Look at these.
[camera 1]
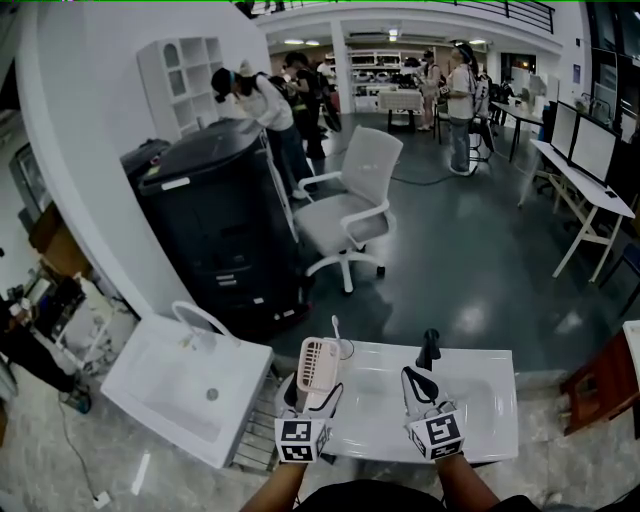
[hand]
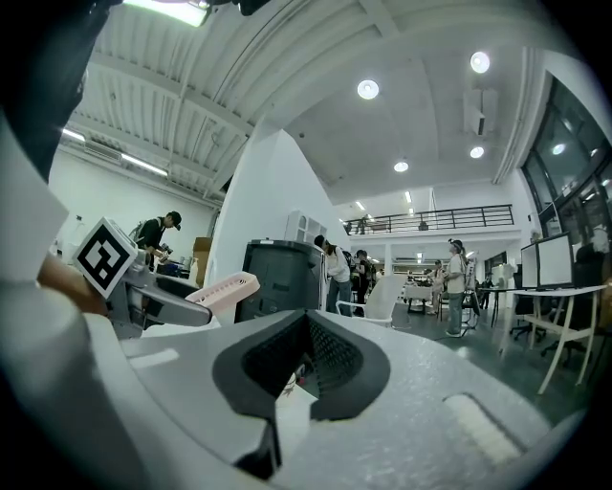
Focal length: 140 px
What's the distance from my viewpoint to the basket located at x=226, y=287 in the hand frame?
Approx. 23 cm.
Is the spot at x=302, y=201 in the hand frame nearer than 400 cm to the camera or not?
Yes.
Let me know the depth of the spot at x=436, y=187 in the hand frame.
Approx. 439 cm.
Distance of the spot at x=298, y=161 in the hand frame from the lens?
Approx. 283 cm.
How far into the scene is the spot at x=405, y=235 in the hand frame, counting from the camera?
Approx. 459 cm.
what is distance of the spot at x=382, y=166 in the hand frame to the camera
Approx. 511 cm.
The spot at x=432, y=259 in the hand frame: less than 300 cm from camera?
No.
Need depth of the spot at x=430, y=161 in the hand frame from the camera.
Approx. 394 cm.
